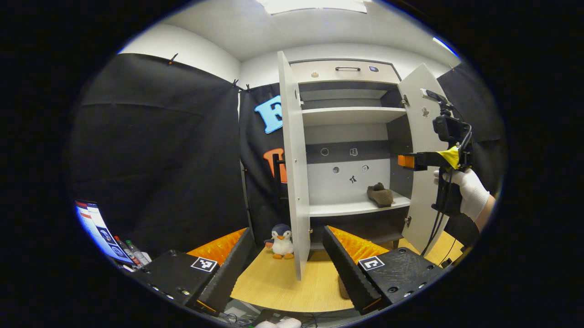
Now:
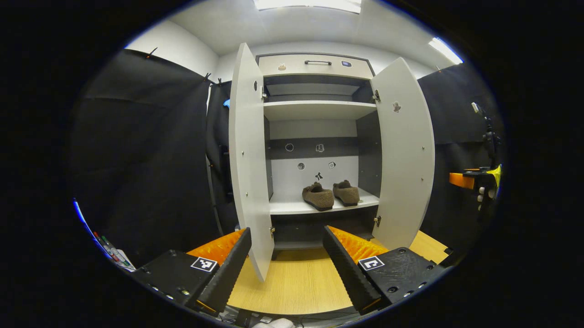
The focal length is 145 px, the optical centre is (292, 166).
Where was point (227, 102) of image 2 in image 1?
[258, 108]
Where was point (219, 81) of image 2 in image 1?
[247, 87]
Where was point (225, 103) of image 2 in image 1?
[256, 108]
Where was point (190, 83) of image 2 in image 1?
[219, 89]
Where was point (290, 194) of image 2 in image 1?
[327, 197]
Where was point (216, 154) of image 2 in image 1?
[249, 158]
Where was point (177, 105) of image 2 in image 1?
[206, 111]
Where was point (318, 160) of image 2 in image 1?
[352, 163]
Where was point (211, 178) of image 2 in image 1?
[242, 182]
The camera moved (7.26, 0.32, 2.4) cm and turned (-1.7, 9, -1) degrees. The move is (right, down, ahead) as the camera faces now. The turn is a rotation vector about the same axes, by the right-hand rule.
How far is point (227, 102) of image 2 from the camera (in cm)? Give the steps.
Same point in image 1: (258, 108)
Lens distortion: too large to triangulate
Estimated depth ≈ 101.4 cm
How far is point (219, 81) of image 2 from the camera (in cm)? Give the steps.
Same point in image 1: (247, 87)
Lens distortion: too large to triangulate
Estimated depth ≈ 100.3 cm
